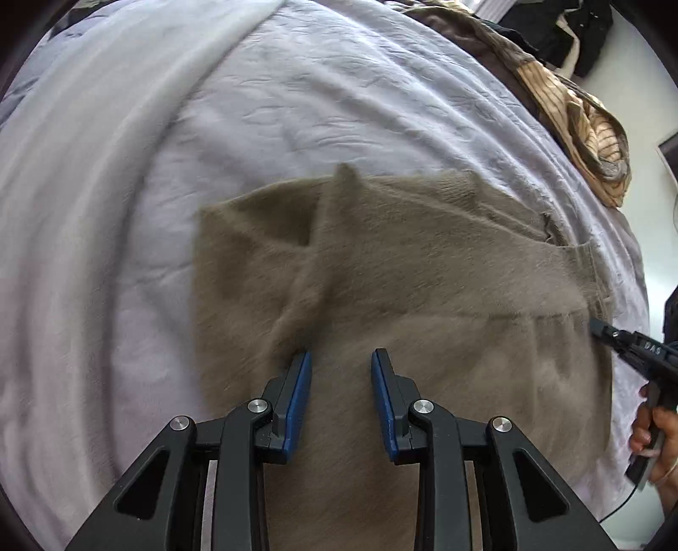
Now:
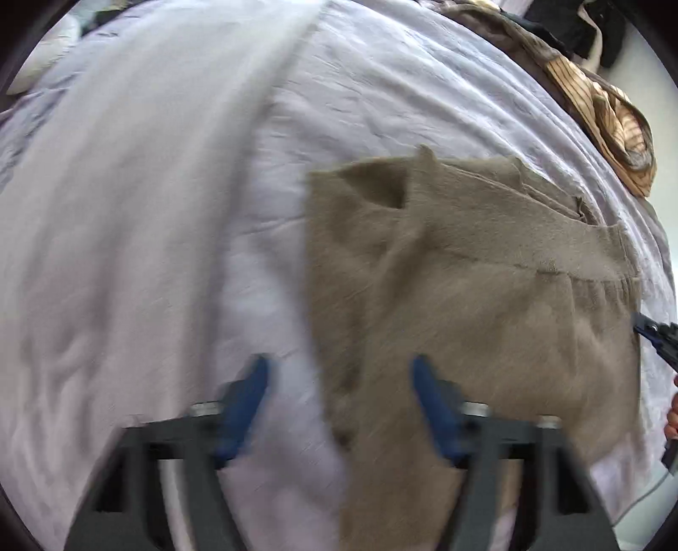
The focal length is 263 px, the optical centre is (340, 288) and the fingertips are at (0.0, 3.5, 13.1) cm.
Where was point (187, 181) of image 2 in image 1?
[82, 222]
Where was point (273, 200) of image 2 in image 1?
[163, 243]
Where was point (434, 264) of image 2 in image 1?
[347, 322]
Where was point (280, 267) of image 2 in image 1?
[168, 326]
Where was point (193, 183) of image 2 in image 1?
[86, 225]
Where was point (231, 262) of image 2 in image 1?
[121, 319]
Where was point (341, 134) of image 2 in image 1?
[249, 153]
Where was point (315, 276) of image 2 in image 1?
[204, 339]
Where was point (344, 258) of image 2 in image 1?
[237, 317]
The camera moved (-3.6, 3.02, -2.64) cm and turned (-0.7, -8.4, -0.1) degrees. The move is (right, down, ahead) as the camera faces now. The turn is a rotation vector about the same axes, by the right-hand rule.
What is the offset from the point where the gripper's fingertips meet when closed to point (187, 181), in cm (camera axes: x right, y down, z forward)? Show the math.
Same point in image 1: (82, 222)
Lens distortion: significant, but it mostly cancels in the depth
Corrected for the turn = (82, 222) rotated by (0.7, 8.4, 0.1) degrees = (148, 226)
Parallax in y = 226 − 181 = 45 px
Pixels from centre = 226 − 288 = -62 px
Depth = (focal length × move down − pixels from centre × move ahead) / parallax = (263 × 3.02 − (-62) × (-2.64)) / 45 = (794.26 − 163.68) / 45 = 630.58 / 45 = 14.0 cm
Right of the camera ≈ -10.0 cm
Down from the camera ≈ -7.0 cm
Offset = (right, down, depth) − fingertips = (-10.0, -7.0, 14.0) − (0.0, 3.5, 13.1) = (-10.0, -10.5, 0.9) cm
Would closing now pinch that exact spot? no
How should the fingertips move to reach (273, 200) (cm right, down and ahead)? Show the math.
Same point in image 1: (163, 243)
Lens distortion: too large to triangulate
Depth by eye ≈ 15.7 cm
Right of the camera ≈ -4.3 cm
Down from the camera ≈ -5.6 cm
Offset = (right, down, depth) − fingertips = (-4.3, -5.6, 15.7) − (0.0, 3.5, 13.1) = (-4.3, -9.1, 2.6) cm
Would closing now pinch that exact spot? no
